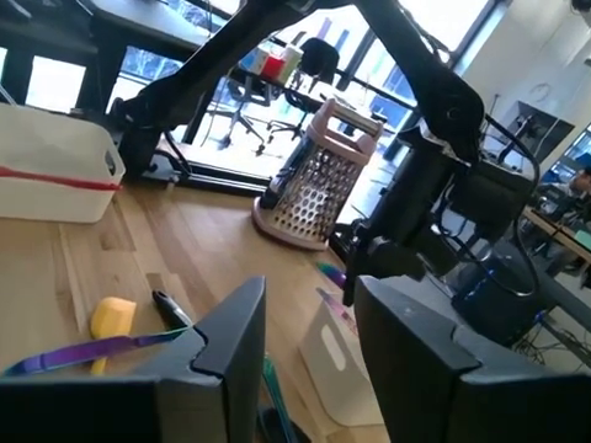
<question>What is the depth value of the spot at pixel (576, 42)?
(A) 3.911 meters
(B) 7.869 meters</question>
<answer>A</answer>
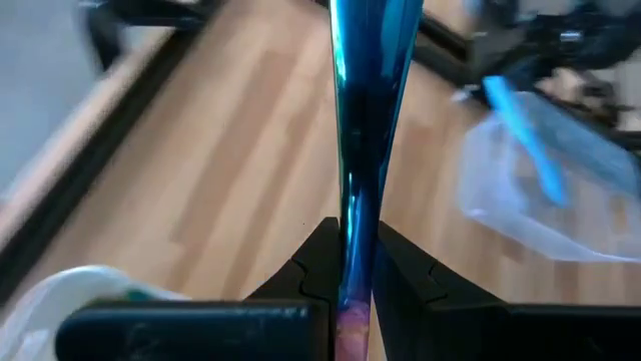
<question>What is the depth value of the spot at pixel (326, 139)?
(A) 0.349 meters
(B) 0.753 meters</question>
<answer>A</answer>
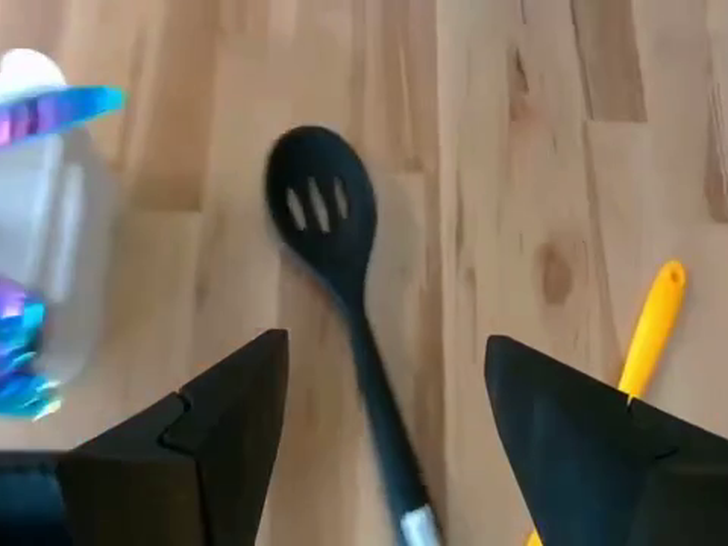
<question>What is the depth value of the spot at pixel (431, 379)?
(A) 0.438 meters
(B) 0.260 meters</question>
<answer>B</answer>
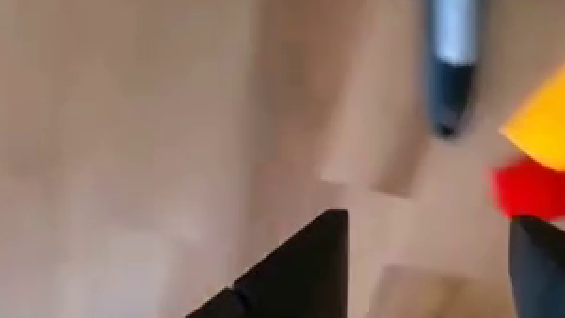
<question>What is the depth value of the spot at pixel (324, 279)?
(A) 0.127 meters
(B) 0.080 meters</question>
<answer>B</answer>
